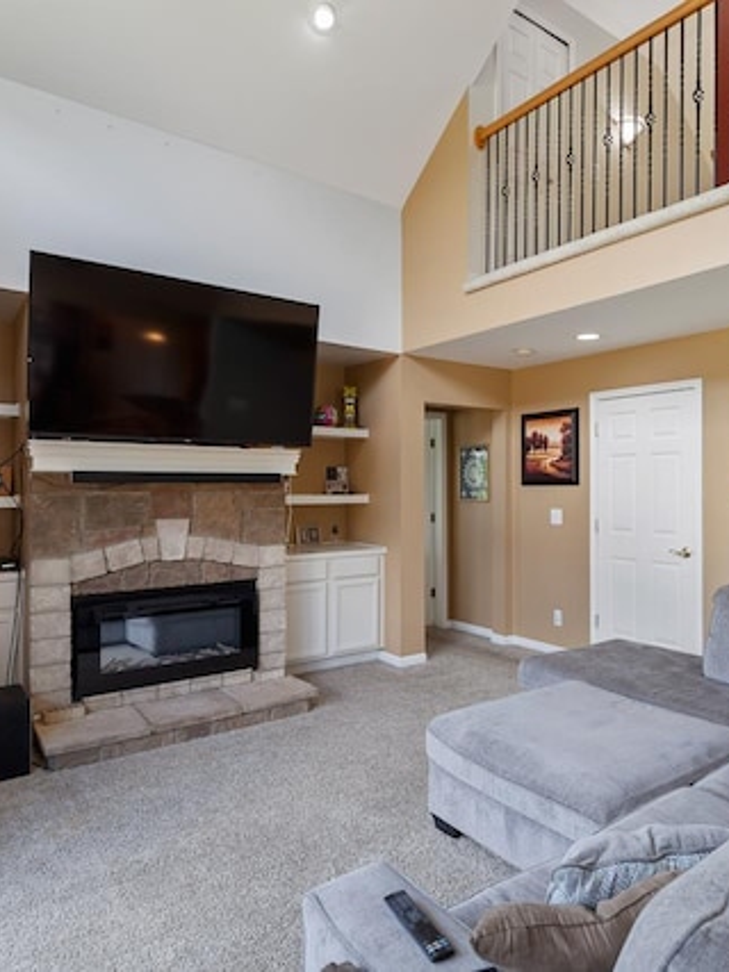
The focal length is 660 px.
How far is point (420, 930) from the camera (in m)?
1.145
